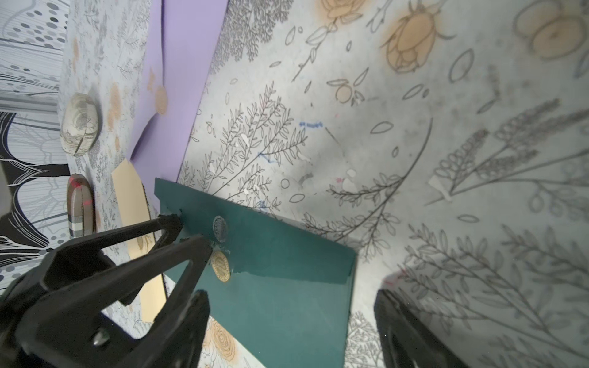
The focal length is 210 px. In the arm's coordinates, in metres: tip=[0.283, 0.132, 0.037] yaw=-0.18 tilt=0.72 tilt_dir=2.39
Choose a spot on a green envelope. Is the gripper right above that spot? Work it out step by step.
Green envelope: pixel (281, 304)
Going straight down, the gripper lands at: (319, 278)
Offset right in the image ≈ -0.029 m
Offset up in the image ≈ -0.028 m
Image right, in the arm's axes = (cos(yaw), sin(yaw)) = (cos(-0.18), sin(-0.18)) = (0.984, -0.179)
Image up, in the arm's axes = (-sin(yaw), cos(yaw)) = (0.179, 0.984)
Move = offset right * image right + offset up * image up = -0.029 * (0.984, -0.179) + (-0.028) * (0.179, 0.984) = (-0.034, -0.022) m
New position = tip + move = (0.283, 0.132) + (-0.034, -0.022) = (0.249, 0.110) m
Length of the move = sqrt((-0.034)^2 + (-0.022)^2) = 0.040 m
Lined up (within 0.02 m)? 0.040 >= 0.02, so no
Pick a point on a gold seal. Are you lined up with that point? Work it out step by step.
Gold seal: pixel (219, 262)
Going straight down, the gripper lands at: (319, 278)
Offset right in the image ≈ -0.094 m
Offset up in the image ≈ -0.018 m (as if seen from straight overhead; perspective puts the point's pixel above the landing spot)
Image right, in the arm's axes = (cos(yaw), sin(yaw)) = (cos(-0.18), sin(-0.18)) = (0.984, -0.179)
Image up, in the arm's axes = (-sin(yaw), cos(yaw)) = (0.179, 0.984)
Move = offset right * image right + offset up * image up = -0.094 * (0.984, -0.179) + (-0.018) * (0.179, 0.984) = (-0.096, -0.001) m
New position = tip + move = (0.283, 0.132) + (-0.096, -0.001) = (0.187, 0.131) m
Length of the move = sqrt((-0.096)^2 + (-0.001)^2) = 0.096 m
Lined up (within 0.02 m)? 0.096 >= 0.02, so no
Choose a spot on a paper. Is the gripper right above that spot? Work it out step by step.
Paper: pixel (129, 193)
Going straight down, the gripper lands at: (319, 278)
Offset right in the image ≈ -0.297 m
Offset up in the image ≈ 0.018 m
Image right, in the arm's axes = (cos(yaw), sin(yaw)) = (cos(-0.18), sin(-0.18)) = (0.984, -0.179)
Image up, in the arm's axes = (-sin(yaw), cos(yaw)) = (0.179, 0.984)
Move = offset right * image right + offset up * image up = -0.297 * (0.984, -0.179) + 0.018 * (0.179, 0.984) = (-0.289, 0.071) m
New position = tip + move = (0.283, 0.132) + (-0.289, 0.071) = (-0.006, 0.203) m
Length of the move = sqrt((-0.289)^2 + 0.071^2) = 0.298 m
Lined up (within 0.02 m)? 0.298 >= 0.02, so no
